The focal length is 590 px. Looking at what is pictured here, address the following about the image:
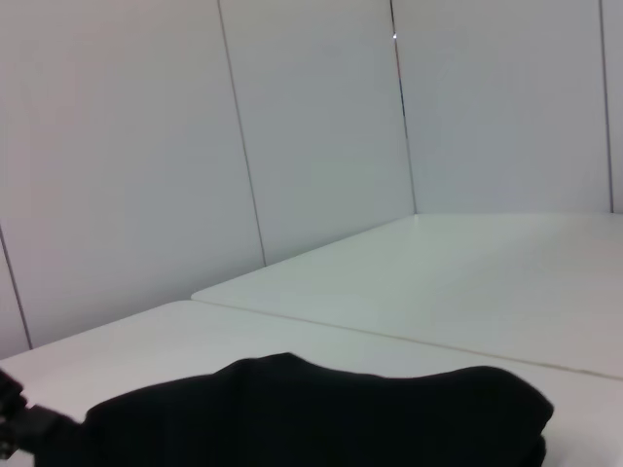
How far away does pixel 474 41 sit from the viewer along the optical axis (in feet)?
3.523

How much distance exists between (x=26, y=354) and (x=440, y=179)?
2.666 ft

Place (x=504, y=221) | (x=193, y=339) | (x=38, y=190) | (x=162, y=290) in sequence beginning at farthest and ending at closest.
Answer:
(x=504, y=221) > (x=162, y=290) > (x=38, y=190) > (x=193, y=339)

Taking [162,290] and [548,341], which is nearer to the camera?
[548,341]

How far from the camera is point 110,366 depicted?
645mm

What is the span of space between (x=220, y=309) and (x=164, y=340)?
109mm

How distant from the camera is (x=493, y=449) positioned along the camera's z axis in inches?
13.78

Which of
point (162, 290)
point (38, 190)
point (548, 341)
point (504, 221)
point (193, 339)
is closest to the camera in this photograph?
point (548, 341)

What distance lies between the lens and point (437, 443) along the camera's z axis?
1.177ft

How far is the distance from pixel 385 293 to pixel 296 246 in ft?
1.224

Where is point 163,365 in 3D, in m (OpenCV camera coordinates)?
(-0.162, 0.137, 0.623)

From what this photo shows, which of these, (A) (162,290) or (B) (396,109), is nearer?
(A) (162,290)

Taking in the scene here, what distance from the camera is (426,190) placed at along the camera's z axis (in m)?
1.238

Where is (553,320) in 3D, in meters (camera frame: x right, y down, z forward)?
(0.227, 0.082, 0.571)

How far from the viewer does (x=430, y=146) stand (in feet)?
3.947

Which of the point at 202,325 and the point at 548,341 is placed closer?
the point at 548,341

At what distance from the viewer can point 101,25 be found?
852mm

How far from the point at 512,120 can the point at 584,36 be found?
0.589 feet

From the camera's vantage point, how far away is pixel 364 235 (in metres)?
1.157

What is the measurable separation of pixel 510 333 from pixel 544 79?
23.55 inches

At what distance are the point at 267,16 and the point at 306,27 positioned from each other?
0.083 meters

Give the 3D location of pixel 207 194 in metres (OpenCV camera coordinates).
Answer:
(-0.181, -0.068, 0.975)

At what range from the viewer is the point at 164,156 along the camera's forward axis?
924 millimetres
